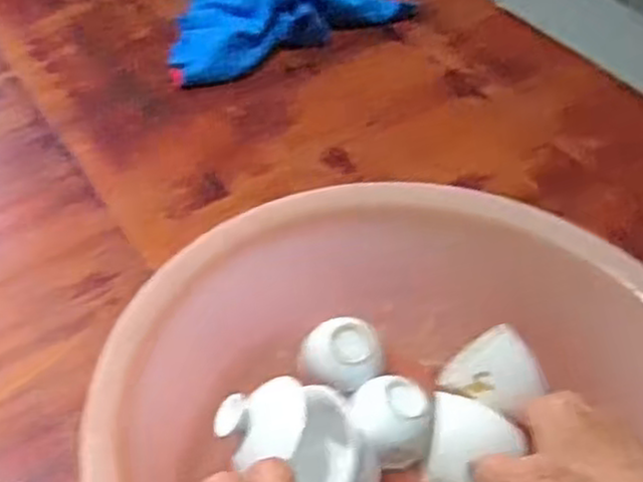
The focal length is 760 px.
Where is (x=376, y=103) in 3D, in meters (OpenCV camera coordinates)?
(0.047, -0.125, 0.723)

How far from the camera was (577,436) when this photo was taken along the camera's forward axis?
0.37 metres

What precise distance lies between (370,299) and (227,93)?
0.29 metres

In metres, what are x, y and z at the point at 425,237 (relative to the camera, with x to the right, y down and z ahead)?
(0.064, -0.002, 0.503)

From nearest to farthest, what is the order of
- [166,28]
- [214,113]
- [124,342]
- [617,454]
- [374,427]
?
[617,454] → [124,342] → [374,427] → [214,113] → [166,28]

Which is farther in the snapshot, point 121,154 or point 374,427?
point 121,154

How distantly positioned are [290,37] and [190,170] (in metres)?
0.19

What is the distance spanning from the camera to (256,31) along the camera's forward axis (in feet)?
2.44

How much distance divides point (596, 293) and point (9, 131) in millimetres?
512

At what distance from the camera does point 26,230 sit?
605 mm

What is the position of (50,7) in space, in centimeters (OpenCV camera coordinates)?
(-29.5, -25.5, 81.7)

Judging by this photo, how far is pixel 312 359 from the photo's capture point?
48.9 cm

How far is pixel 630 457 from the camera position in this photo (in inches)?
13.88

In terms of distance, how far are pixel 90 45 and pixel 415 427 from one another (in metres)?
0.53

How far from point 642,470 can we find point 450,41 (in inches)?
21.56

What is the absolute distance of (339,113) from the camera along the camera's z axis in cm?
70.9

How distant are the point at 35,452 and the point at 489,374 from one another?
0.29 m

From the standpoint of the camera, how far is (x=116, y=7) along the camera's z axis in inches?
32.21

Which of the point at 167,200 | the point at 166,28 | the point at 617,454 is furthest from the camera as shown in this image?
the point at 166,28

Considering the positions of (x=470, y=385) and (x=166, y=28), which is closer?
(x=470, y=385)

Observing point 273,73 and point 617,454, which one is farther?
point 273,73

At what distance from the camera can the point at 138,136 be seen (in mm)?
681

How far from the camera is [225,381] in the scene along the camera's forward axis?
48.2 cm
